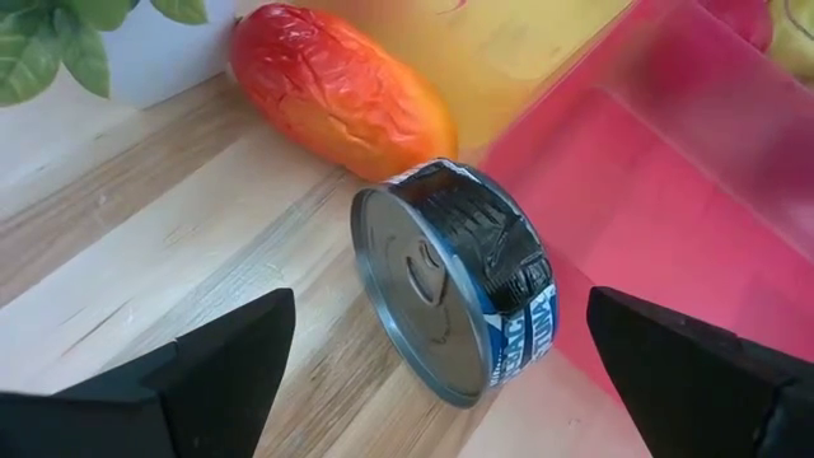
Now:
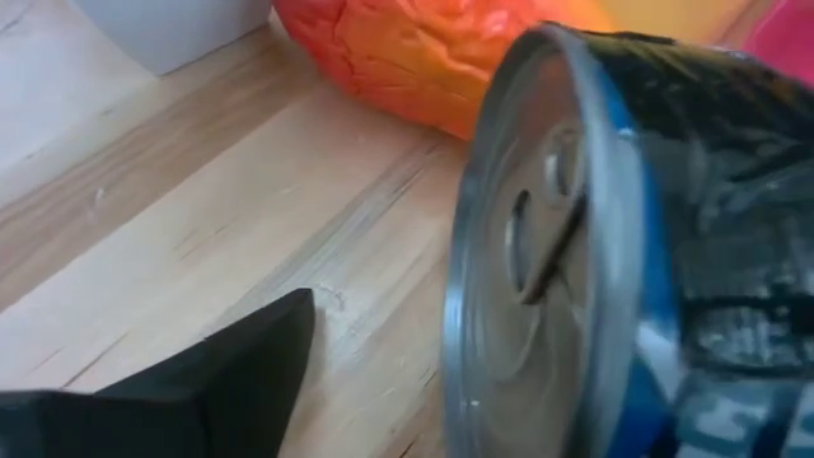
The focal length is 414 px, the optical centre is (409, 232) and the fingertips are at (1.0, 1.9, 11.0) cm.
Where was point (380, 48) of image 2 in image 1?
[307, 121]
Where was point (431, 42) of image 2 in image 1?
[337, 123]
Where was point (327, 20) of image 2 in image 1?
[274, 99]
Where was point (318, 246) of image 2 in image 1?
[264, 239]
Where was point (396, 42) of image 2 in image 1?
[316, 120]
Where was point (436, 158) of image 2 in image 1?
[345, 182]
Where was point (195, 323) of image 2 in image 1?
[180, 290]
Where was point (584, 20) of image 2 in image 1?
[426, 119]
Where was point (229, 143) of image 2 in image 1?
[198, 164]
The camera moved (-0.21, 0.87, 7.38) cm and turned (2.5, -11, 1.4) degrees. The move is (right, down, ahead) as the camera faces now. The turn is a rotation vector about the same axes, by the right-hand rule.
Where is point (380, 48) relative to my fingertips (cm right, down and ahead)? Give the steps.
Same point in image 1: (307, 121)
Lens distortion: small
With the camera's turn undone = (307, 121) rotated by (-2.5, 11, -1.4) degrees = (387, 144)
Disparity in y = 144 - 48 = 96 px
Pixels from centre = 144 - 232 = -88 px
Depth = (focal length * move down - pixels from centre * move ahead) / disparity = (414 * 0.87 - (-88) * 7.38) / 96 = (360.18 - (-649.44)) / 96 = 1009.62 / 96 = 10.5 cm
Right of the camera = (x - centre x) * depth / focal length = (380 - 409) * 10.5 / 414 = -0.7 cm
Down from the camera = (y - centre y) * depth / focal length = (48 - 232) * 10.5 / 414 = -4.7 cm
From the fingertips = (right, down, depth) - fingertips = (-0.7, -4.7, 10.5) - (1.0, 1.9, 11.0) = (-1.7, -6.6, -0.5) cm
Is that point where the fingertips would close? no
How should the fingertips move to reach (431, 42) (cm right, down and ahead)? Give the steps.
Same point in image 1: (337, 123)
Lens distortion: small
With the camera's turn undone = (337, 123) rotated by (-2.5, 11, -1.4) degrees = (415, 144)
Disparity in y = 144 - 42 = 102 px
Pixels from centre = 144 - 232 = -88 px
Depth = (focal length * move down - pixels from centre * move ahead) / disparity = (414 * 0.87 - (-88) * 7.38) / 102 = (360.18 - (-649.44)) / 102 = 1009.62 / 102 = 9.9 cm
Right of the camera = (x - centre x) * depth / focal length = (431 - 409) * 9.9 / 414 = 0.5 cm
Down from the camera = (y - centre y) * depth / focal length = (42 - 232) * 9.9 / 414 = -4.5 cm
From the fingertips = (right, down, depth) - fingertips = (0.5, -4.5, 9.9) - (1.0, 1.9, 11.0) = (-0.5, -6.4, -1.1) cm
Is that point where the fingertips would close? no
